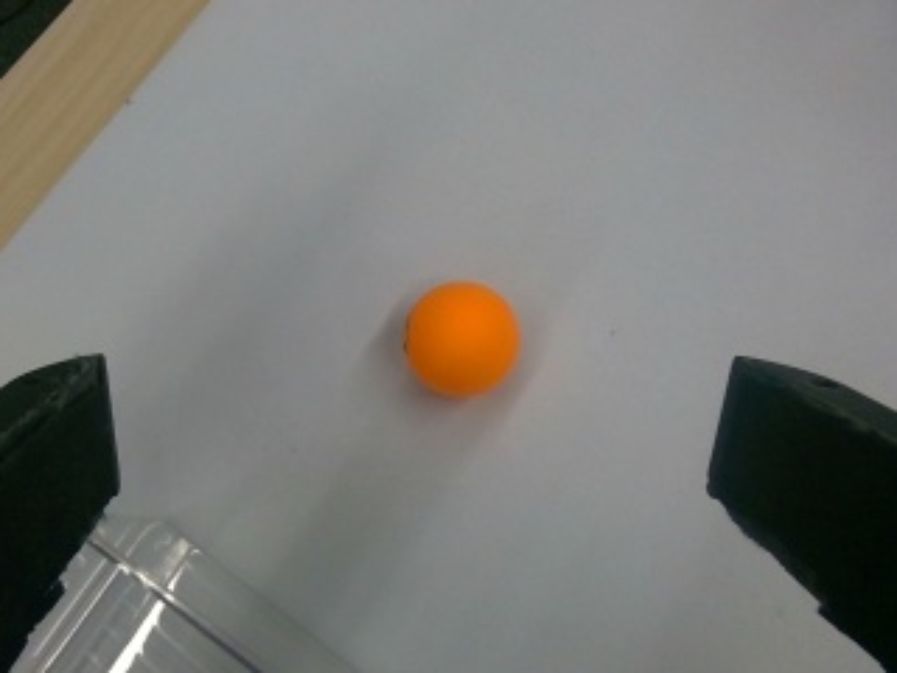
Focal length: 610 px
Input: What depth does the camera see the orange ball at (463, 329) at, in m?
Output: 0.201 m, roughly.
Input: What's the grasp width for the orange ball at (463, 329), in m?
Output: 0.039 m, roughly.
